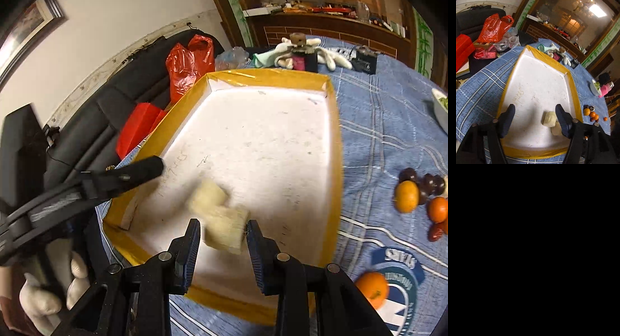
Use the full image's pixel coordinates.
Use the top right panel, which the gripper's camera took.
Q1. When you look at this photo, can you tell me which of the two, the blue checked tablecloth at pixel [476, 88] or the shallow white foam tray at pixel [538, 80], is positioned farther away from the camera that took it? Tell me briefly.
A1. The shallow white foam tray is farther.

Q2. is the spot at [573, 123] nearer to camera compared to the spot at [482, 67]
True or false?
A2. true

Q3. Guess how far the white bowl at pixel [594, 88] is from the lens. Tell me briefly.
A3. I'd estimate 44.3 cm.

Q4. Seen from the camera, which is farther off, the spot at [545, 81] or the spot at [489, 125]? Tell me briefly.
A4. The spot at [545, 81] is further away.

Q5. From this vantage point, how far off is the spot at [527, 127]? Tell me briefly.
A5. 14.3 cm.

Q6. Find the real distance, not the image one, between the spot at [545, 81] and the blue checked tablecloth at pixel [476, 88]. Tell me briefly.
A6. Around 21.1 cm, point to point.

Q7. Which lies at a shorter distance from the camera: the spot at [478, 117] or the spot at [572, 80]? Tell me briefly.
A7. The spot at [478, 117] is nearer.

